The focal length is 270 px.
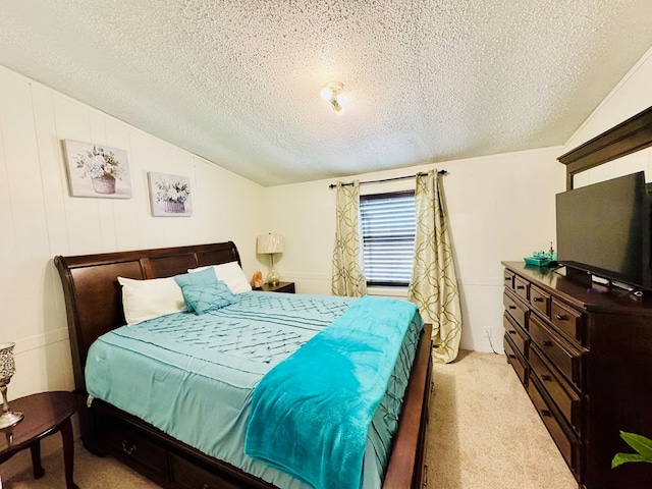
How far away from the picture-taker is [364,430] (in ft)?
3.07

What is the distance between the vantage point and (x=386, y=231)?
3.51 metres

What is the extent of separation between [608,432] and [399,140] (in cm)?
244

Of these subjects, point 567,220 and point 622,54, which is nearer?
point 622,54

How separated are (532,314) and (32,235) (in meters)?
3.66

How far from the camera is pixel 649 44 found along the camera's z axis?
1.43 m

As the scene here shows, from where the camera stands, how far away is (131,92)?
2064 millimetres

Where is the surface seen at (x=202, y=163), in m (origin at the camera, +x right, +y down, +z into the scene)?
(-1.48, -0.97, 3.22)

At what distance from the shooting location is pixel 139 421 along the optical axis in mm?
1582

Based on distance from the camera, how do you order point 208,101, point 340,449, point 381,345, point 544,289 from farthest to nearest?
1. point 208,101
2. point 544,289
3. point 381,345
4. point 340,449

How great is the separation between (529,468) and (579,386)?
634 mm

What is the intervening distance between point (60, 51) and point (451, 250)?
3.65 m

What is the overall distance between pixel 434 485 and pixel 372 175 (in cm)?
298

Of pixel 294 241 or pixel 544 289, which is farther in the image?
pixel 294 241

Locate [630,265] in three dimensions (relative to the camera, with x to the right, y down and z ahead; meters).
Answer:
(1.55, 0.11, 1.37)

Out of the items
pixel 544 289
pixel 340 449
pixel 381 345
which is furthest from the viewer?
pixel 544 289

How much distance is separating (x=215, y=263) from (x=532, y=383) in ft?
10.6

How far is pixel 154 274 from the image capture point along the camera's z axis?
8.39ft

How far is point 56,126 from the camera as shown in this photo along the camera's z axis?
6.72 ft

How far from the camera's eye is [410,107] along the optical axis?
6.98 ft

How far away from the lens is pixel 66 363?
2.04 metres

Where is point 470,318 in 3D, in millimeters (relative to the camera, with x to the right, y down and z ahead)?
(1645, 843, 3070)

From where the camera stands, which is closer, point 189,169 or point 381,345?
point 381,345
